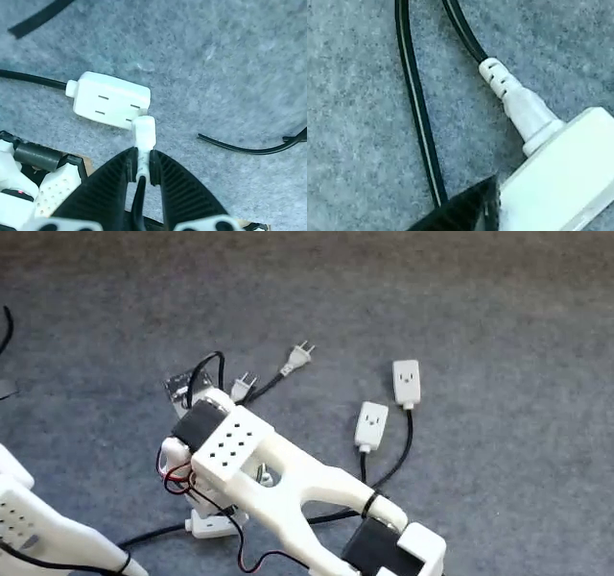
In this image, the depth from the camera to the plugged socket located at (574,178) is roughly 12.5 cm.
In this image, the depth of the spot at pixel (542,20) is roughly 17.0 cm.
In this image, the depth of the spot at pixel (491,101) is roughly 17.4 cm.
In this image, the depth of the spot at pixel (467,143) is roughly 17.4 cm.
